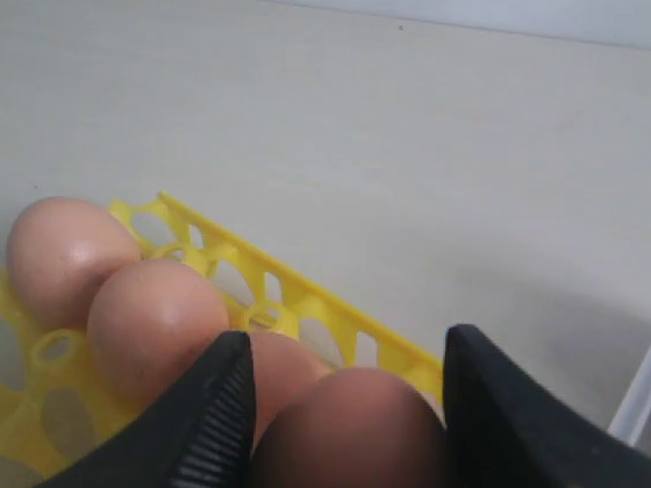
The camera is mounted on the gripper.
How much further away from here is the surface at (285, 173) than the surface at (480, 397)?
=> around 22.7 cm
From where this photo was taken, how far away is the surface at (72, 91)?
=> around 39.3 cm
Can you estimate how far the surface at (72, 91) is from the surface at (450, 417)?
=> around 37.5 cm
How far is the surface at (285, 173) to the surface at (480, 397)?
=> around 23.9 cm
does the surface at (450, 417) sit closer to the lens than the surface at (476, 465) does
Reply YES or NO.
=> NO
which one closer to camera, the surface at (41, 389) or the surface at (626, 313)?
=> the surface at (41, 389)
Please determine how far apart the surface at (626, 313) and the surface at (41, 389) are.
=> around 21.9 cm
